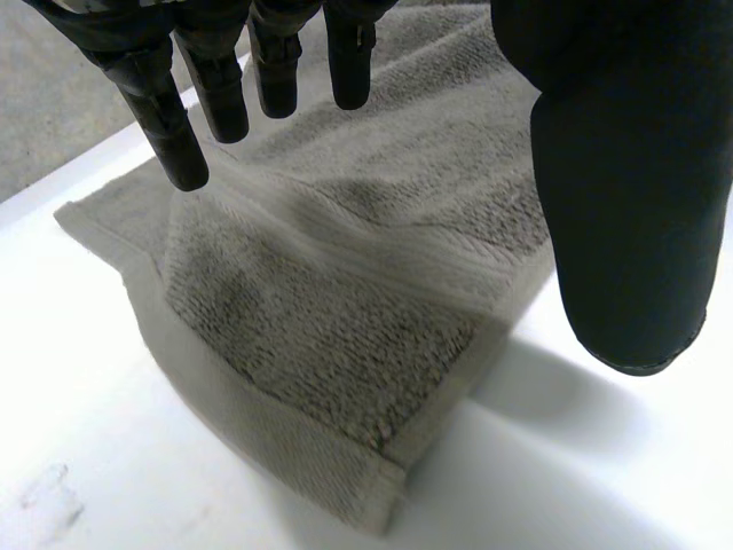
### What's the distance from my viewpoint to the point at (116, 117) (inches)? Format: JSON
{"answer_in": 24}

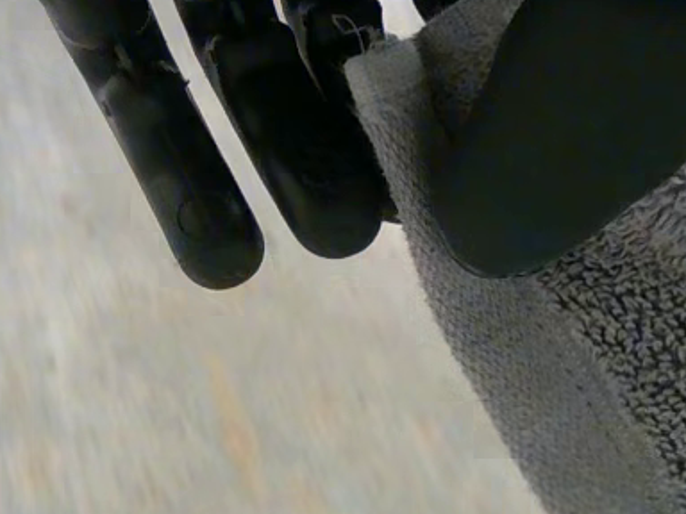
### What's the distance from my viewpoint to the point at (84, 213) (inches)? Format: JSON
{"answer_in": 25}

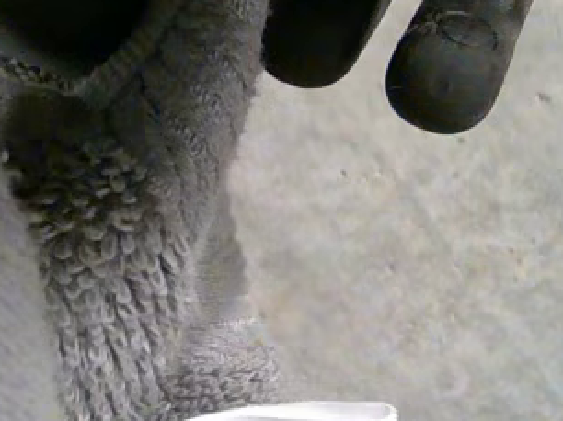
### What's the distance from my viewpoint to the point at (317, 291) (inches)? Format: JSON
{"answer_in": 29}

